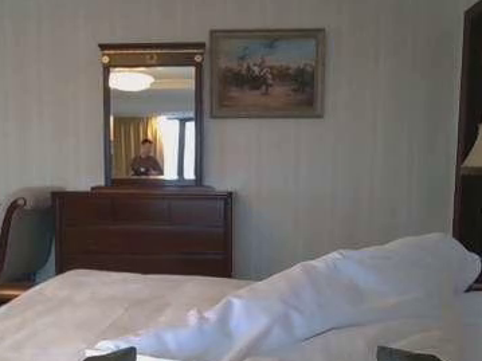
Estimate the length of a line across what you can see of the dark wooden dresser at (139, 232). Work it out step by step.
True span ≈ 107.6 cm
Edge pixels: (55, 232), (231, 232)
Span in pixels = 231 - 55 = 176 px
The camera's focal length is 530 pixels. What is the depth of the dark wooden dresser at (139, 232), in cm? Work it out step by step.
Distance = focal length * true span / span in pixels = 530 * 107.6 / 176 = 324.0 cm
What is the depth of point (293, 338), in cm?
70.9
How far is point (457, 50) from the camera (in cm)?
342.3
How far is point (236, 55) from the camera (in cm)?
348.2
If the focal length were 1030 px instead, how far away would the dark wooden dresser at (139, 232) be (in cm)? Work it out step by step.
Distance = focal length * true span / span in pixels = 1030 * 107.6 / 176 = 629.7 cm
